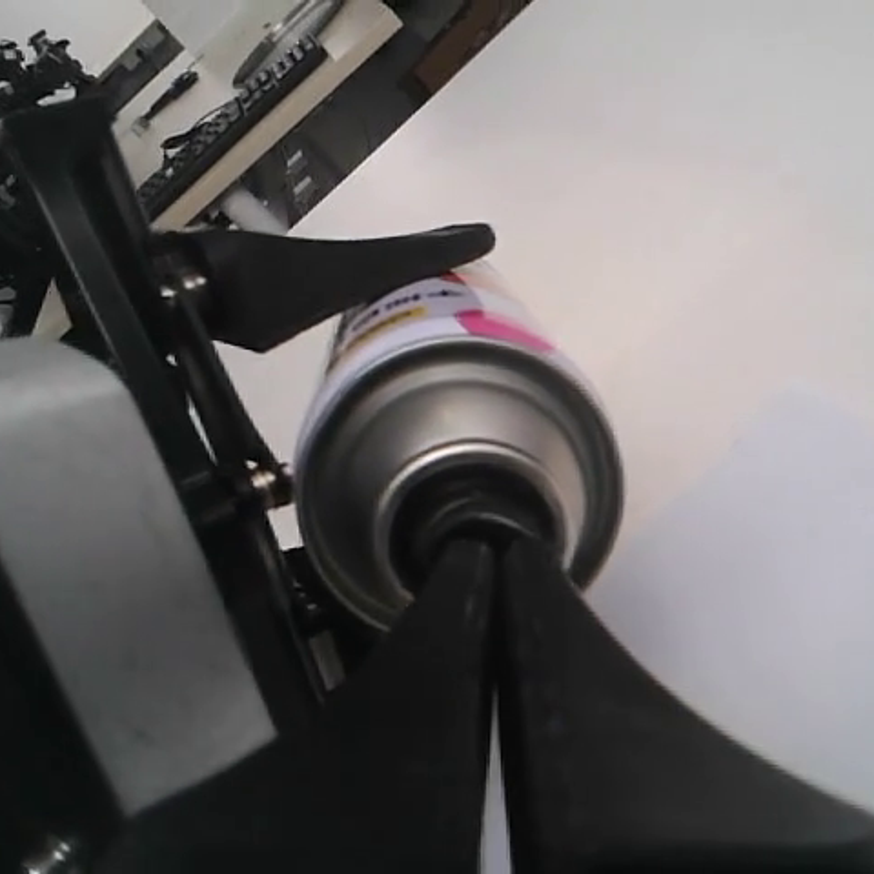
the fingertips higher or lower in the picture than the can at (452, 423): lower
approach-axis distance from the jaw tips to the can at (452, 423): 3.4 cm
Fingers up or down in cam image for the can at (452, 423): up
